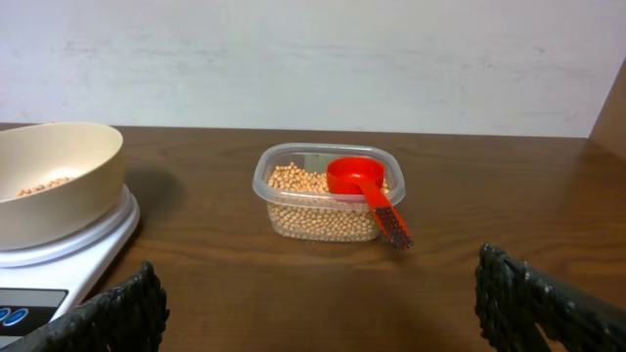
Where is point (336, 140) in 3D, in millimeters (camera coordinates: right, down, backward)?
(49, -63, -584)

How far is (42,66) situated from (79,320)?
691 millimetres

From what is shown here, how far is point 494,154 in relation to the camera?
0.556 meters

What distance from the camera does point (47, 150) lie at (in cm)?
36.3

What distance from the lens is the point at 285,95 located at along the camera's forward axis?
58.7 cm

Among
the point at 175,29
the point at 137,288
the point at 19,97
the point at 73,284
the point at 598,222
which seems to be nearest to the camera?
the point at 137,288

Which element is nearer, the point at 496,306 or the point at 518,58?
the point at 496,306

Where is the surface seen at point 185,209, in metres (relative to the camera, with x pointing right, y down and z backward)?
(-0.156, 0.044, -0.397)

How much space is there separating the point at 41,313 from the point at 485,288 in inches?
12.44

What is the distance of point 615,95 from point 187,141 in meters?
0.777

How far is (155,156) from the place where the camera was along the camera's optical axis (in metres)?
0.514

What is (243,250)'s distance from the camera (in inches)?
13.38

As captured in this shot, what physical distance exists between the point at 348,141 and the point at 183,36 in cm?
33.8

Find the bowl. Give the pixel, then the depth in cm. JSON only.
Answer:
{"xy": [49, 176], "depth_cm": 36.7}

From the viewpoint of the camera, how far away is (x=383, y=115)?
60.5 centimetres

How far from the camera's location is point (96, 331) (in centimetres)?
7.3

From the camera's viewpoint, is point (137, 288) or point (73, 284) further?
point (73, 284)

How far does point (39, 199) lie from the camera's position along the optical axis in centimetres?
24.9

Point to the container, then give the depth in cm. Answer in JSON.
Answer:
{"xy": [333, 220], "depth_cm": 32.6}
